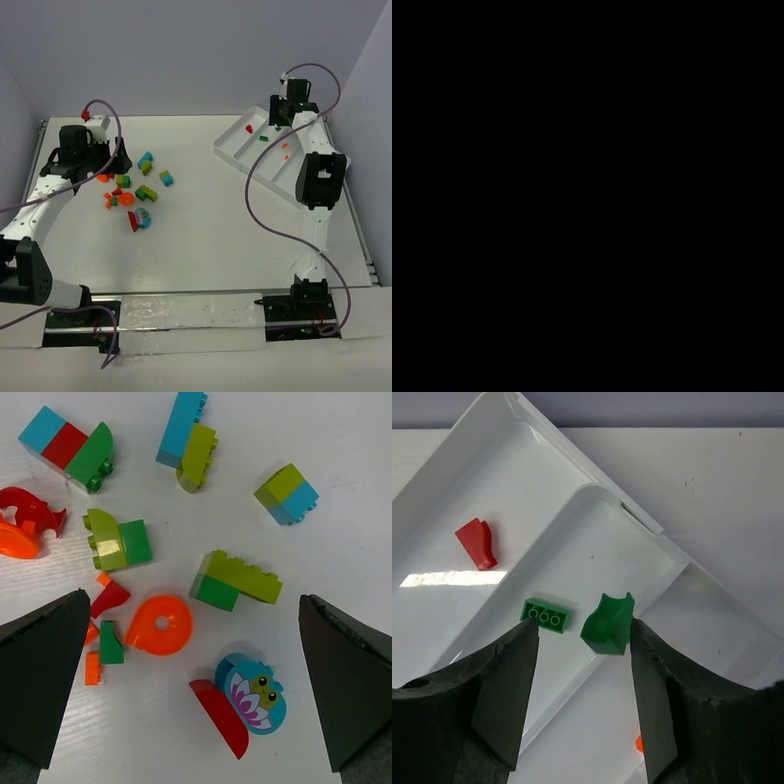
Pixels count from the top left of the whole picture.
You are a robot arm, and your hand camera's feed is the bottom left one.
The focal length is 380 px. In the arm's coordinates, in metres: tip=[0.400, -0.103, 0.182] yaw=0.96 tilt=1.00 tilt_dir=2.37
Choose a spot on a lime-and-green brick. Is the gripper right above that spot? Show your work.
Lime-and-green brick: pixel (233, 579)
Where the gripper would land: (156, 595)
Gap right in the picture: about 0.059 m
Gap up in the picture: about 0.013 m
Picture right, in the arm's axes = (cos(yaw), sin(yaw)) = (cos(0.96), sin(0.96)) = (0.574, 0.819)
Picture up, in the arm's axes = (-sin(yaw), cos(yaw)) = (-0.819, 0.574)
Move = gap right * picture right + gap up * picture up = 0.059 * (0.574, 0.819) + 0.013 * (-0.819, 0.574) = (0.023, 0.056) m
Goal = tip + move = (0.400, -0.103) + (0.023, 0.056) = (0.423, -0.047) m
Distance to move = sqrt(0.023^2 + 0.056^2) = 0.061 m
Lined up (within 0.02 m)? 0.061 >= 0.02, so no
